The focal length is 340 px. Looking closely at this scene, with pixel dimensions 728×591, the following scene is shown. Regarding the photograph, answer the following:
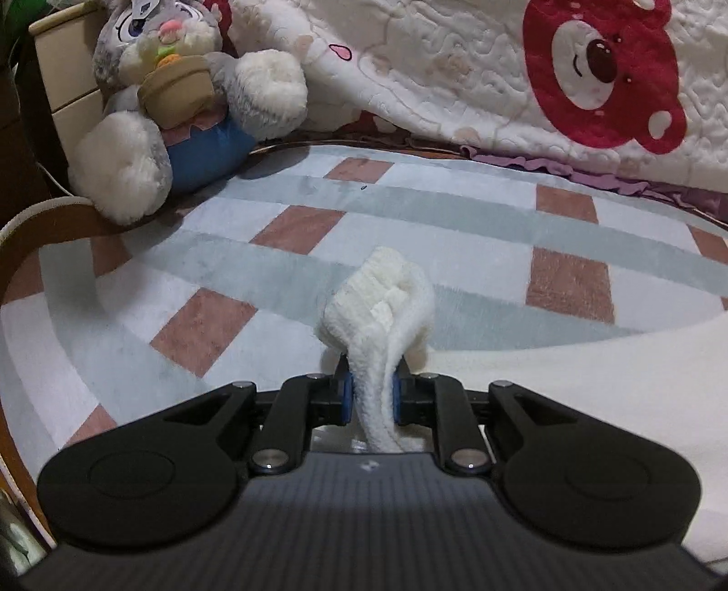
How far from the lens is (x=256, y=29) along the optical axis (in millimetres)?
384

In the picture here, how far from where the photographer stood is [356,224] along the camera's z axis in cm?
31.1

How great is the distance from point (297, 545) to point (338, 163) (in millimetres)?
431

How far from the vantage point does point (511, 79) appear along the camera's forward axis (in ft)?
1.123

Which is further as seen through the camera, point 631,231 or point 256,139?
point 256,139

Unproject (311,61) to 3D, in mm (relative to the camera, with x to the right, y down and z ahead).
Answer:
(-79, -300, 394)

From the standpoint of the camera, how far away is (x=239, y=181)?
0.430 metres

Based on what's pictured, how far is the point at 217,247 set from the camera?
31.0cm

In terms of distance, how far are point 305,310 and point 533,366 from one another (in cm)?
15.4

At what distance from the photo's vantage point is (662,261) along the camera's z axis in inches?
9.02

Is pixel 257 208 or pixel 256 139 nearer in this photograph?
pixel 257 208

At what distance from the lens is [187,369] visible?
204mm

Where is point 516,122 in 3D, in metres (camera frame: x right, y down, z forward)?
(0.189, -0.202, 0.375)

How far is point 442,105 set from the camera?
0.406m

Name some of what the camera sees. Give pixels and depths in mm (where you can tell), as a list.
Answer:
- checked bed cover (282, 282): 261 mm
- white garment (382, 314)
- plush rabbit (182, 105): 306 mm

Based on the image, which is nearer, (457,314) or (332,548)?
(332,548)

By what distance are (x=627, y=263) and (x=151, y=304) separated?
41.9 centimetres

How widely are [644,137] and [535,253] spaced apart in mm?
255
